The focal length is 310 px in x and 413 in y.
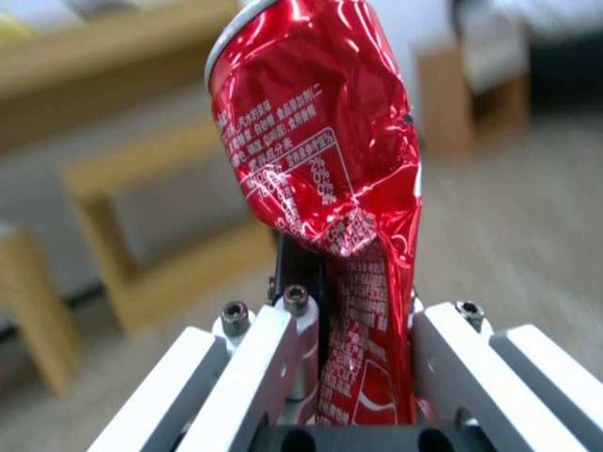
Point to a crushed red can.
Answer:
(327, 188)

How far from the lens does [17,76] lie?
0.870 m

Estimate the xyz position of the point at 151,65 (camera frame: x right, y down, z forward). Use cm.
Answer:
(-53.3, -42.3, 107.0)

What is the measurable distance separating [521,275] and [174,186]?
1438mm

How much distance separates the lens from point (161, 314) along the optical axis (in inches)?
44.76

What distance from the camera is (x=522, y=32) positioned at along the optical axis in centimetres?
142.3

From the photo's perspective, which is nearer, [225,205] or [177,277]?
[177,277]

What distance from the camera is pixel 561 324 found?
2.223 feet

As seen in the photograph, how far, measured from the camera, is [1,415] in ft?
3.042

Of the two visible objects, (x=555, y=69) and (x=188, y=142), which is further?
(x=555, y=69)

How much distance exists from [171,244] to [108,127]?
49.3 centimetres

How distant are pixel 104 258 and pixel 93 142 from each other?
559 millimetres

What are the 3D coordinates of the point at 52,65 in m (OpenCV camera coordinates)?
(-0.732, -0.352, 0.888)

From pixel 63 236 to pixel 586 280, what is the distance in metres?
1.888

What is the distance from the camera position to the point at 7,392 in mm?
1019

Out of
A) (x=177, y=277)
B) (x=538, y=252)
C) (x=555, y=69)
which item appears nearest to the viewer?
(x=538, y=252)

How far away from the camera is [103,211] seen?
1173mm

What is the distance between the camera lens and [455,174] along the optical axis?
1552 mm
